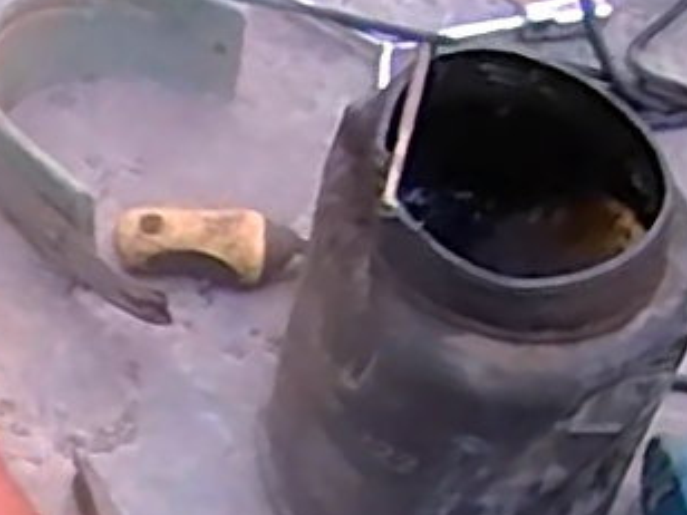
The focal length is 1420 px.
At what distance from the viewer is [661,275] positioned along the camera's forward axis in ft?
1.517

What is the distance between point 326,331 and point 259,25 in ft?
1.056

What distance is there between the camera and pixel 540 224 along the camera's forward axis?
0.548 meters

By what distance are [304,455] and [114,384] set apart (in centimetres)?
11.3

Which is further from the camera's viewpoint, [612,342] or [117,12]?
[117,12]

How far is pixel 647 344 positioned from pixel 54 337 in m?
0.270

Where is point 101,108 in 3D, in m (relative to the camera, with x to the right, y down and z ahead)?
(-0.124, -0.077, 0.724)

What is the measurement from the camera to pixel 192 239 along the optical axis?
0.635 meters

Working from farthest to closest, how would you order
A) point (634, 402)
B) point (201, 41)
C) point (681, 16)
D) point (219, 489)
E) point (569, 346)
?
point (681, 16), point (201, 41), point (219, 489), point (634, 402), point (569, 346)

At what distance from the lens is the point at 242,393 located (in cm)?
60.6

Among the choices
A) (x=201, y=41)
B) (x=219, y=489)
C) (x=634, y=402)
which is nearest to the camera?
(x=634, y=402)

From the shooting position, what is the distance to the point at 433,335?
0.455 meters

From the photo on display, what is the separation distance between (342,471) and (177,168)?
22.9 centimetres

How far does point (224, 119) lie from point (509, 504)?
29.3 cm

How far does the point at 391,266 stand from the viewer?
18.13 inches

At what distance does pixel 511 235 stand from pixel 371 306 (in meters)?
0.102

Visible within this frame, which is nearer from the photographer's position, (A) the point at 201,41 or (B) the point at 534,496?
(B) the point at 534,496

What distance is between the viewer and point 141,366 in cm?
61.5

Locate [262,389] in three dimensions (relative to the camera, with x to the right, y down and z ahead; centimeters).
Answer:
(-3.5, 5.6, 61.1)

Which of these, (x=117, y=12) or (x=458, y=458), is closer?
(x=458, y=458)

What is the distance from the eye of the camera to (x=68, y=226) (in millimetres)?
613

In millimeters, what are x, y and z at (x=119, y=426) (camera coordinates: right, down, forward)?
(-94, 71, 595)

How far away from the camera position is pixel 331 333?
19.65 inches
